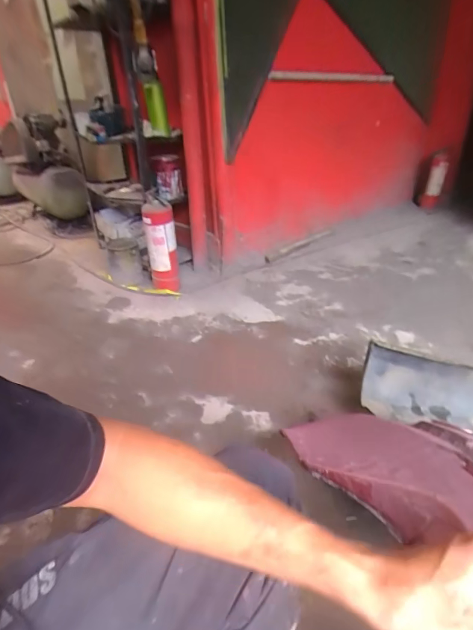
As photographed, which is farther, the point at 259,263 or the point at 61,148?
the point at 61,148

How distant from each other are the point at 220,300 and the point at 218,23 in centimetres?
103.1

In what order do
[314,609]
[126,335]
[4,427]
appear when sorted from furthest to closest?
[126,335]
[314,609]
[4,427]

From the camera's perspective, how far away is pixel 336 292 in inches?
67.73

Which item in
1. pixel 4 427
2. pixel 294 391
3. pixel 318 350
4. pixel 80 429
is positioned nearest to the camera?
pixel 4 427

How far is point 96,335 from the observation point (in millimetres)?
1533

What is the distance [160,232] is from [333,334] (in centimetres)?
85.9

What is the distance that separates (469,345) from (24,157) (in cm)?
263.7

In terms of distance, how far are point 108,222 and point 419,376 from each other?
1712mm

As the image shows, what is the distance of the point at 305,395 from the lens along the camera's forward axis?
1.215 metres

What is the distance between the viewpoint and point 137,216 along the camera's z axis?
2101 millimetres

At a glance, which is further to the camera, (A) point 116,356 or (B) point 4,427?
(A) point 116,356

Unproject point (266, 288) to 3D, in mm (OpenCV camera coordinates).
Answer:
(143, -126, 1791)

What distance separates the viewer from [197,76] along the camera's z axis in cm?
159.8

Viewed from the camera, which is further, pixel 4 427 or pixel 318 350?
pixel 318 350

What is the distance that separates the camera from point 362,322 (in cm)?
153.0

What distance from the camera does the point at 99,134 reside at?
1829 millimetres

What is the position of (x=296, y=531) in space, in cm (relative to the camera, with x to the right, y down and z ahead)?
(4.6, 16.5, 28.3)

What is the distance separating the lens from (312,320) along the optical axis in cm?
155.2

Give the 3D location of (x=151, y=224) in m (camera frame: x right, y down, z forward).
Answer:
(-0.360, -0.385, 1.584)

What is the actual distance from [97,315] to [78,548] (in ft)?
4.384

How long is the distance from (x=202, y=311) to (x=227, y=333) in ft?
0.756

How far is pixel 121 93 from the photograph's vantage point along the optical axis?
6.401 ft
